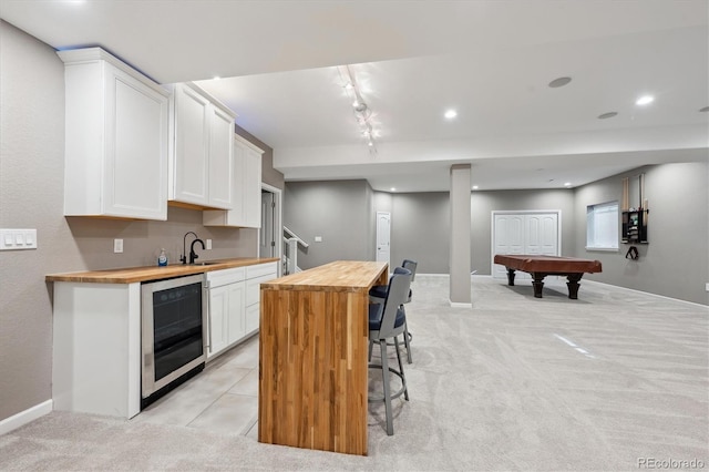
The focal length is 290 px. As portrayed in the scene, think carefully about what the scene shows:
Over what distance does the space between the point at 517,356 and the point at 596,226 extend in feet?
21.8

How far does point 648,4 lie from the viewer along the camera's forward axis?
160 cm

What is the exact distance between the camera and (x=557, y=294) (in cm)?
623

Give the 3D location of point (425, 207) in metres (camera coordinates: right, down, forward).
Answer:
(2.16, -0.85, 8.87)

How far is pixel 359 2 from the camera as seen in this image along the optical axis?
5.28 ft

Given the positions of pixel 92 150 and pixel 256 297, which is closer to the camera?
pixel 92 150

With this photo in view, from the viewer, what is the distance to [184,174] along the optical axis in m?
2.57

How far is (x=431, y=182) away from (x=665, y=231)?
4.49 meters

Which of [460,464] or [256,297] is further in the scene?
[256,297]

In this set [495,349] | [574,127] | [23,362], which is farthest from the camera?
[574,127]

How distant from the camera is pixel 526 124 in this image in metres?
4.04

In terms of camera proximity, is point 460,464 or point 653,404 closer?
point 460,464

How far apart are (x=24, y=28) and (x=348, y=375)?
9.06 ft

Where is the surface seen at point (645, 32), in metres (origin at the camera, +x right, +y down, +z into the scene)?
(2.20, -1.54, 2.22)

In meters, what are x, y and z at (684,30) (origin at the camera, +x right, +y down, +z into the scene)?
(2.45, -1.53, 2.18)

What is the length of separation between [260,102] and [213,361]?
2.78m

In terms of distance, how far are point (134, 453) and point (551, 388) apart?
2.74 meters

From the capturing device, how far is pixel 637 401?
6.77 ft

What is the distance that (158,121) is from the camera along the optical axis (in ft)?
7.75

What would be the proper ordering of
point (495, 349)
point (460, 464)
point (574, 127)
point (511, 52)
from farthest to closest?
point (574, 127) > point (495, 349) > point (511, 52) > point (460, 464)

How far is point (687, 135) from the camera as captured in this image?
4016 mm

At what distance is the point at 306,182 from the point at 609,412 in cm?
644

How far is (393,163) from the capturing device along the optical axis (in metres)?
4.94
